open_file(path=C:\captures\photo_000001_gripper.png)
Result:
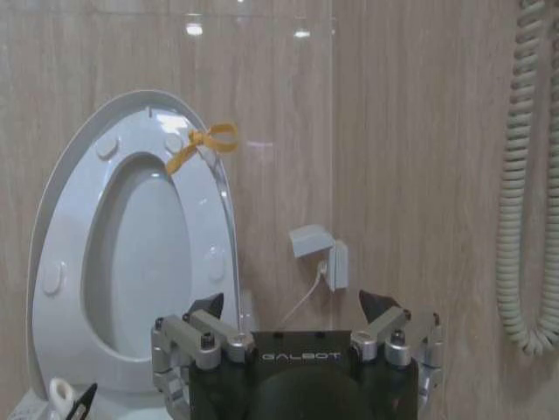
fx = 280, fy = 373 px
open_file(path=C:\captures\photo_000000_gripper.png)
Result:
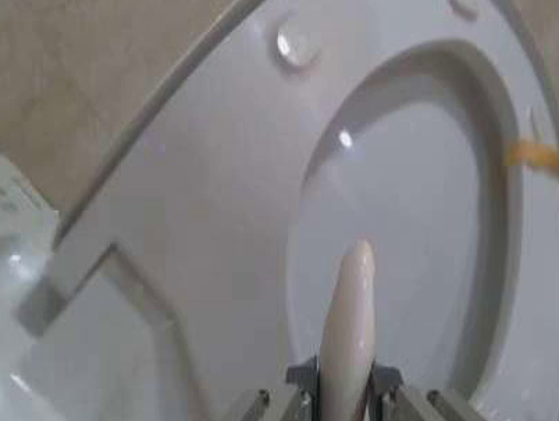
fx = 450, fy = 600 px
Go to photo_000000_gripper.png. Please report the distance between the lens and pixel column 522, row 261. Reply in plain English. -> Seen from the camera, pixel column 522, row 261 lies at a depth of 15.6 in.
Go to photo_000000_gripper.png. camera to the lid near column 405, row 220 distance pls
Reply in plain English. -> The depth of the lid near column 405, row 220 is 16.8 in.
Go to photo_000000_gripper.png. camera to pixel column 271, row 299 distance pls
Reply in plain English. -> The distance from the camera to pixel column 271, row 299 is 12.4 in.
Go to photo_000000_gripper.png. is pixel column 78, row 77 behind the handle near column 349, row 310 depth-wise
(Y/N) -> Y
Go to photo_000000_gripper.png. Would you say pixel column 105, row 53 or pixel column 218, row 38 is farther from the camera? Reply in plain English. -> For pixel column 105, row 53 versus pixel column 218, row 38, the deeper object is pixel column 105, row 53.
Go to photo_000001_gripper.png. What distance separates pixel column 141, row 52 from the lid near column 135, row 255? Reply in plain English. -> Taking depth into account, pixel column 141, row 52 and the lid near column 135, row 255 are 19.0 in apart.
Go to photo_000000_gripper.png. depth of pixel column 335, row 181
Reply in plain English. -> The camera is separated from pixel column 335, row 181 by 16.0 in.
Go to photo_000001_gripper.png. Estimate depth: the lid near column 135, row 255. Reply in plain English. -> The distance between the lens and the lid near column 135, row 255 is 23.3 in.
